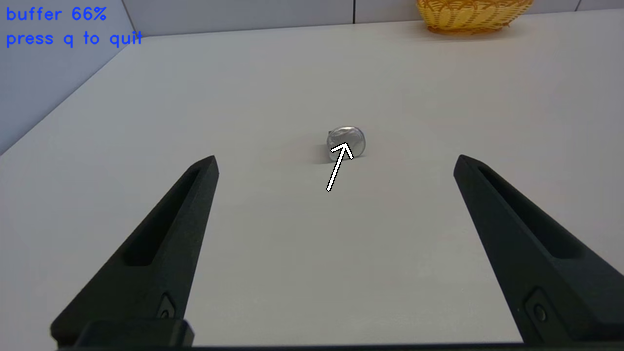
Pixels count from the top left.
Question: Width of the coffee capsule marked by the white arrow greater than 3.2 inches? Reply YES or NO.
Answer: NO

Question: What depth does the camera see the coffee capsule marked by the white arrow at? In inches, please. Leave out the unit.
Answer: 11.1

